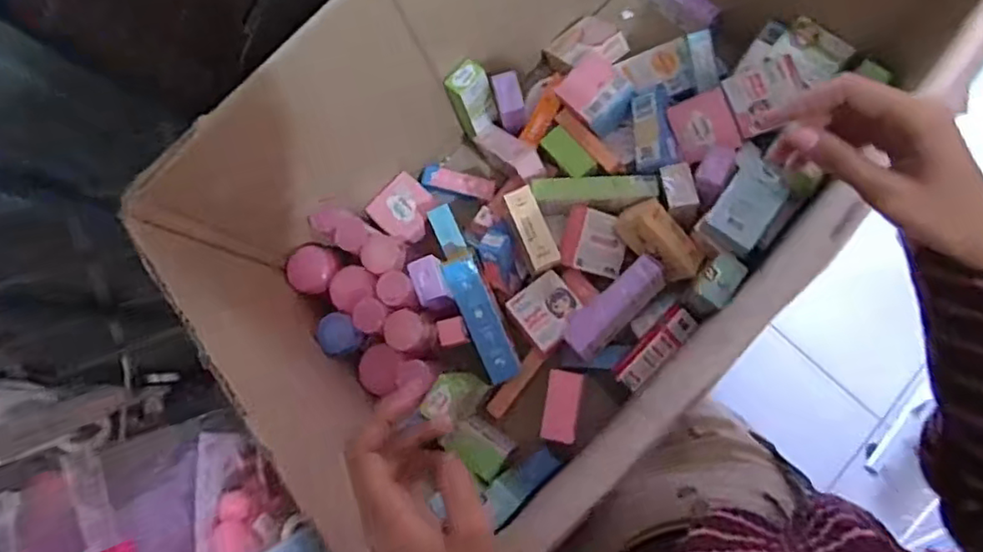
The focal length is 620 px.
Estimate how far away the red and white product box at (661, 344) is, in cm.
60.5
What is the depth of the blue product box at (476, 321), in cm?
60.9
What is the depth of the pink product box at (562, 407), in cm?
58.8
